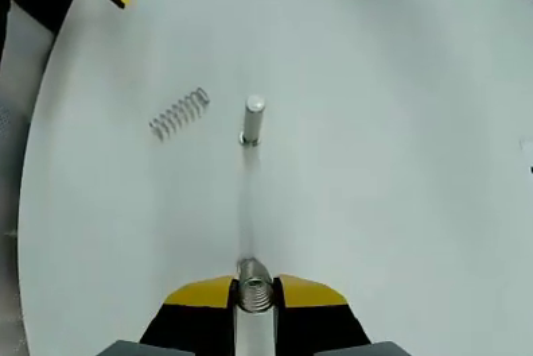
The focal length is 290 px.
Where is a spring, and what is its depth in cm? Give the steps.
Pixel: (187, 111)
Edges: (152, 132), (207, 96)
Size in the image = √((207 − 152)² + (132 − 96)²) = 66 px
Physical size ≈ 5.4 cm
Depth = focal length × physical size / size in the image = 290 × 5.4 / 66 = 23.7 cm
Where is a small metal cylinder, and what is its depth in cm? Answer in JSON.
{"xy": [253, 115], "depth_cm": 17.3}
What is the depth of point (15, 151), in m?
0.218
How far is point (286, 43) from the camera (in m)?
0.258
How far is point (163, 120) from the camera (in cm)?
22.4
